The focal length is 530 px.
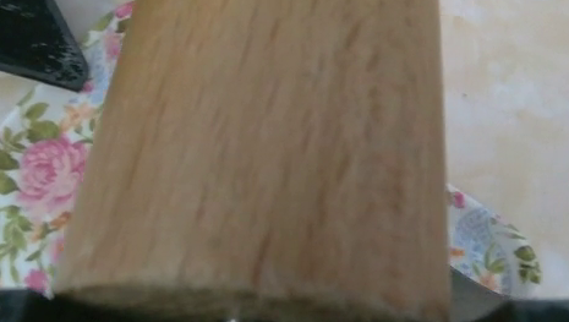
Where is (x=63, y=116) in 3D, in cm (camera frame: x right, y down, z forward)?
(-9.6, -2.0, 23.4)

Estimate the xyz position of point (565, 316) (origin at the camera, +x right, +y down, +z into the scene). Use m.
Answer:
(0.018, 0.010, 0.033)

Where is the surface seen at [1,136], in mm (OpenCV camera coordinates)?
(-121, -11, 230)

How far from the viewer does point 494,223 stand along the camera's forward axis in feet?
0.70

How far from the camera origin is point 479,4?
0.25 meters

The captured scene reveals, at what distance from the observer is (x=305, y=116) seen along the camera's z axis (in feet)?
0.21

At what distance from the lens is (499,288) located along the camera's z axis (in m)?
0.21

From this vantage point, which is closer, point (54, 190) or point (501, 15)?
point (54, 190)

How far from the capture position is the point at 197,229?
0.186 feet

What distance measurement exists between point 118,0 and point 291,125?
22.3 centimetres

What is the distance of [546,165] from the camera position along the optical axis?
9.04 inches

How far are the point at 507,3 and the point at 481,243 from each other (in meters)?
0.12

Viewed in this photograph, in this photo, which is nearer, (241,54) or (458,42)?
(241,54)

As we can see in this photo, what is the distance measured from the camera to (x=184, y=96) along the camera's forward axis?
66mm

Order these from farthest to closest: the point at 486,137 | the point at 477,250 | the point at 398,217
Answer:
1. the point at 486,137
2. the point at 477,250
3. the point at 398,217

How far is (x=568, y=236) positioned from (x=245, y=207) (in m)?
0.21

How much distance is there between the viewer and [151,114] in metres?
0.07

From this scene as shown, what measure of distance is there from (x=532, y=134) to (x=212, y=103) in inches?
8.20

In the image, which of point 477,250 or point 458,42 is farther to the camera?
point 458,42

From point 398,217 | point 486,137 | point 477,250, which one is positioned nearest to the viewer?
point 398,217

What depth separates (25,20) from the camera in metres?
0.20

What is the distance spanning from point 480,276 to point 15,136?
0.20 m

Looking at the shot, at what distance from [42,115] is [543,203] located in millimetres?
221
